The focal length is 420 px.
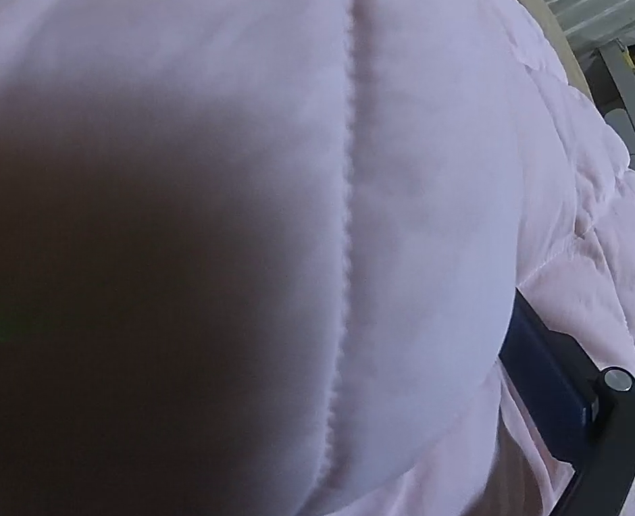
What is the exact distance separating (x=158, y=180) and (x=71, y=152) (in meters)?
0.013

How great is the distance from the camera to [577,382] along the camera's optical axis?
2.75 inches

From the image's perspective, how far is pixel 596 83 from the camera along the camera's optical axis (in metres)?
2.131

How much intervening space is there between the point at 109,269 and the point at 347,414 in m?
0.036

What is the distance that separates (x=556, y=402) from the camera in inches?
2.85

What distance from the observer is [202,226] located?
0.154ft

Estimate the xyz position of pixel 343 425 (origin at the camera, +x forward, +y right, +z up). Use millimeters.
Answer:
(53, 3, -23)

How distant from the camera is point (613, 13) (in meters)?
1.779

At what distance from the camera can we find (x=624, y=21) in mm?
1782

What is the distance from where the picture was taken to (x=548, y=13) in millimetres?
1082

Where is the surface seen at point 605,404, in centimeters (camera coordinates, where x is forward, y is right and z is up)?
(6.4, 5.5, -3.2)

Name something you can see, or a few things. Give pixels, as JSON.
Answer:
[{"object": "pink quilted coat", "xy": [192, 179]}]

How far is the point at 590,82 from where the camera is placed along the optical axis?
7.157 feet
